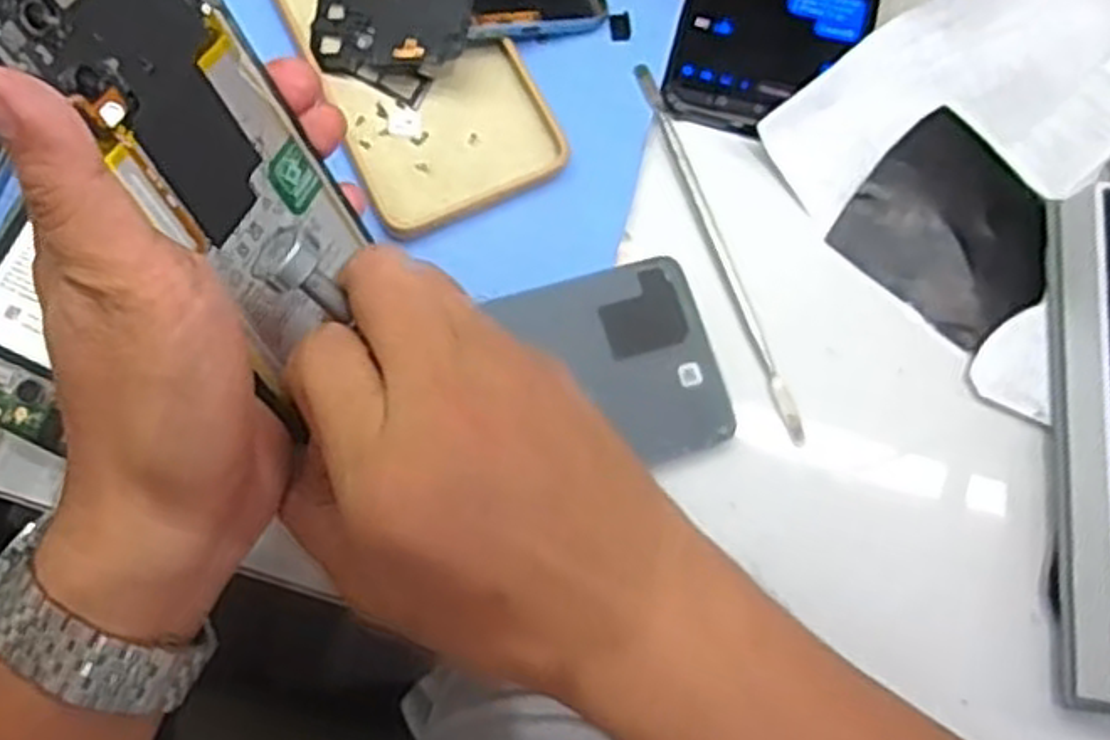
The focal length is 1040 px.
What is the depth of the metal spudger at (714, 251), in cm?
41.1
